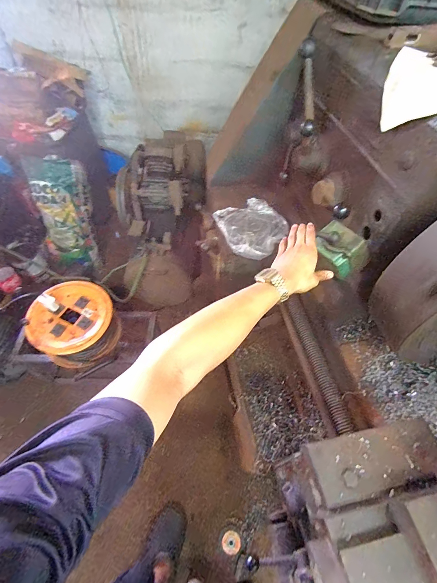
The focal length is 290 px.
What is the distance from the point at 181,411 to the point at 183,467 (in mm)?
216

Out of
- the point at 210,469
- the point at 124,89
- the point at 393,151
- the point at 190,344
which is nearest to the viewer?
the point at 190,344

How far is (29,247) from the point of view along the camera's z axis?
1.607 meters

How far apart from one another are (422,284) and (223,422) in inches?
42.56

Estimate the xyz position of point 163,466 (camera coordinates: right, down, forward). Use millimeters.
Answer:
(-232, 734, 1220)

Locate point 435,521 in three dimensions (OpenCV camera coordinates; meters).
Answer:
(0.302, 0.321, 0.404)

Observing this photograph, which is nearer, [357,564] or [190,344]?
[190,344]

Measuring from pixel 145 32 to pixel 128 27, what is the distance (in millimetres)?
81

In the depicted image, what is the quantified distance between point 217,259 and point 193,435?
820 mm

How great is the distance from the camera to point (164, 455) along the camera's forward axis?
4.072 feet

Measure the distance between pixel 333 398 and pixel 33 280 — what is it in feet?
5.088

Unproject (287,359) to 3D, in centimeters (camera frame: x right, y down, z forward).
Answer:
(25.5, 24.8, 106.4)

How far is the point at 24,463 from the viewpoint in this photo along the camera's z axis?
19.3cm

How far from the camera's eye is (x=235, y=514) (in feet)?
3.659

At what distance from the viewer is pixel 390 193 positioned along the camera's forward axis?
0.552m

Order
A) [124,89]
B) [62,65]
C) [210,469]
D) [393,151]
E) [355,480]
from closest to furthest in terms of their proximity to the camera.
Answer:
[355,480]
[393,151]
[210,469]
[62,65]
[124,89]

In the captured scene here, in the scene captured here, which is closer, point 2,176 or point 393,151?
point 393,151

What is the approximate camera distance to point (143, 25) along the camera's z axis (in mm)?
1410

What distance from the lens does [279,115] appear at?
2.864 ft

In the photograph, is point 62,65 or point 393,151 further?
point 62,65

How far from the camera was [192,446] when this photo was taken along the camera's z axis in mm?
1258

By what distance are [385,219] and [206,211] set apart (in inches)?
25.29

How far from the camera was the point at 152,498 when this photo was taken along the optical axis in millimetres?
1158
